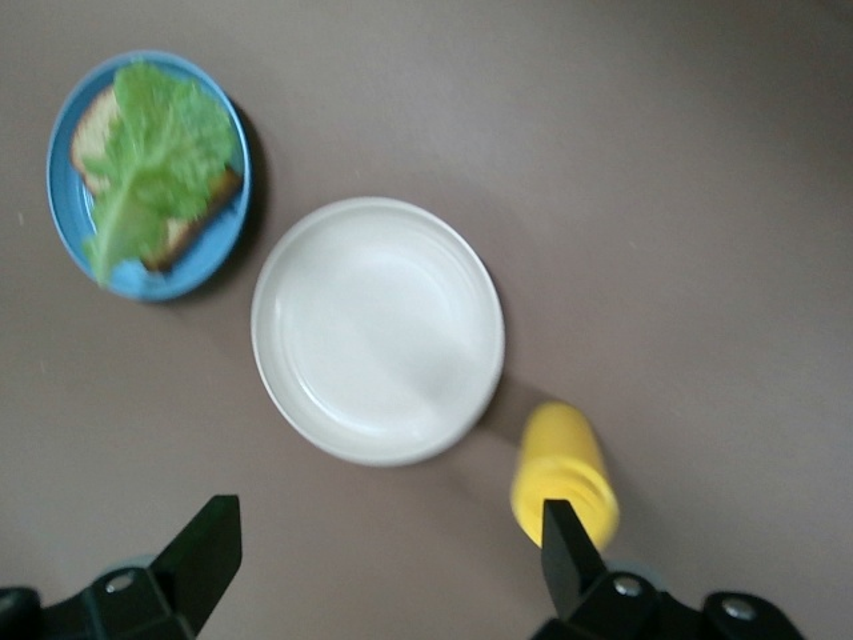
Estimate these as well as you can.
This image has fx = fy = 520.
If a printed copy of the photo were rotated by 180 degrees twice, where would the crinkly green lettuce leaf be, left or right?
left
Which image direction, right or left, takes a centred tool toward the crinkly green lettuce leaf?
left
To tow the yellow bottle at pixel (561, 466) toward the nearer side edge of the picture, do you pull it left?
no
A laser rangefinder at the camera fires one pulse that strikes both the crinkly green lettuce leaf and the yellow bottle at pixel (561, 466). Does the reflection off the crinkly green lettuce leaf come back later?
yes
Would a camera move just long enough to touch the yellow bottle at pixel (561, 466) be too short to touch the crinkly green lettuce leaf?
yes
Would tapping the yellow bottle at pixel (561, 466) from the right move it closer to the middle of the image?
yes
